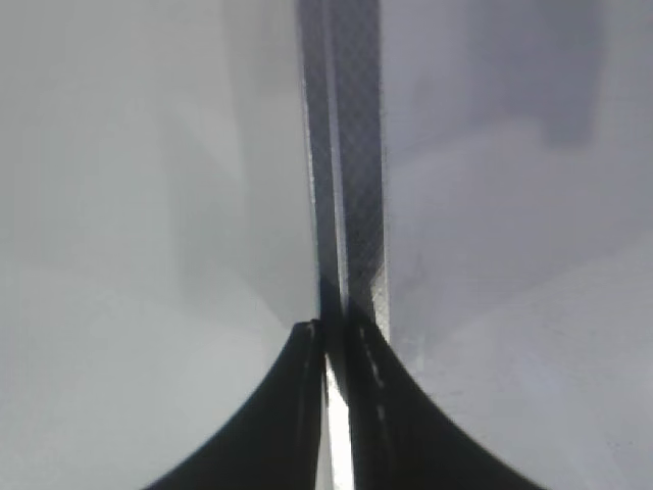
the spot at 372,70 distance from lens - 11 centimeters.
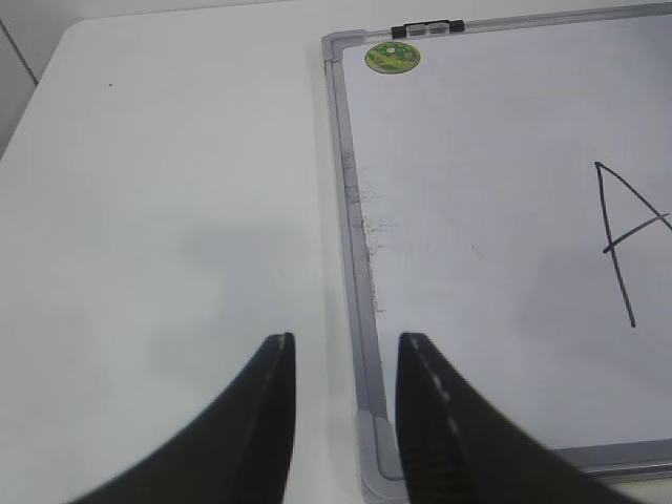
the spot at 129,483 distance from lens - 7 centimeters.
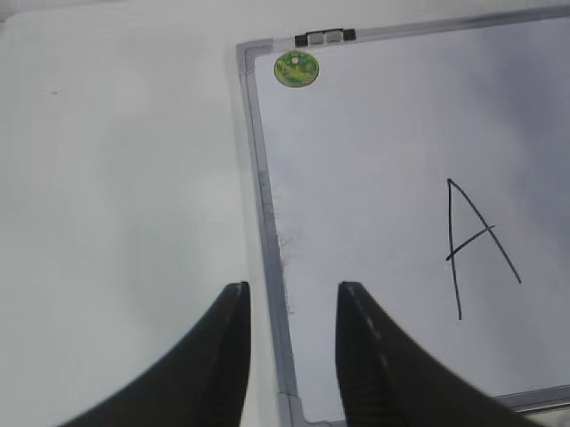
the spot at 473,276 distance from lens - 43 centimeters.
